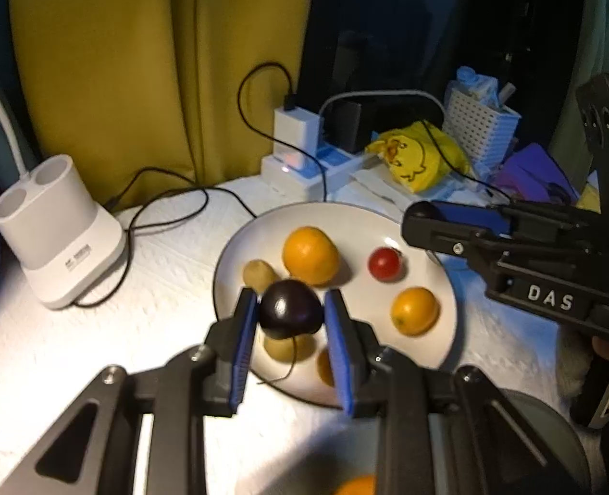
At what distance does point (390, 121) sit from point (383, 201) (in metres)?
0.11

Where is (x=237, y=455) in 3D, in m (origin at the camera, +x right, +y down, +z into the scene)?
(-0.036, 0.122, 0.136)

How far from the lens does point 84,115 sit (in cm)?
17.6

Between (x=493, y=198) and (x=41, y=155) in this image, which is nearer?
(x=41, y=155)

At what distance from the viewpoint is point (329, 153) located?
13.30 inches

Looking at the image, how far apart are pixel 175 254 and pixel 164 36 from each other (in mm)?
180

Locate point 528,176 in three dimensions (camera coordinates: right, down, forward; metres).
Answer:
(0.353, -0.102, 0.353)

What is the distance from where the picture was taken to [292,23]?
203 mm

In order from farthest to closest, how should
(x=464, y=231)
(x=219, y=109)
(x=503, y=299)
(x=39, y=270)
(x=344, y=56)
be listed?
1. (x=344, y=56)
2. (x=219, y=109)
3. (x=39, y=270)
4. (x=464, y=231)
5. (x=503, y=299)

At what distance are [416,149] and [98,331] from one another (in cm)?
34.6

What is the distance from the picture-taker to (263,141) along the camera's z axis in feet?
0.99

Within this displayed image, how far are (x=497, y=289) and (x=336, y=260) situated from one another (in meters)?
0.12

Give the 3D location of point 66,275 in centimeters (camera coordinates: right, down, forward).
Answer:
(-18.9, 2.7, 17.8)

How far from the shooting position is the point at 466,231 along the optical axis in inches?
5.33

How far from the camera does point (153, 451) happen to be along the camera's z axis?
0.04 meters

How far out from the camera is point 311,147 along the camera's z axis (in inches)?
11.53

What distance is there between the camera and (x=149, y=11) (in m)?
0.14

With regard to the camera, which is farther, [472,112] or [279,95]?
[472,112]

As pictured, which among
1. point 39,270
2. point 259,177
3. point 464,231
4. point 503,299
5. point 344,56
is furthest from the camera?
point 344,56

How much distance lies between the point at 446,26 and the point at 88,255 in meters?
0.72

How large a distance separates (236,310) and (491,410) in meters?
0.09

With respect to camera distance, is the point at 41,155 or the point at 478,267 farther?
the point at 41,155

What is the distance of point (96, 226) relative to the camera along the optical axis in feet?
0.70
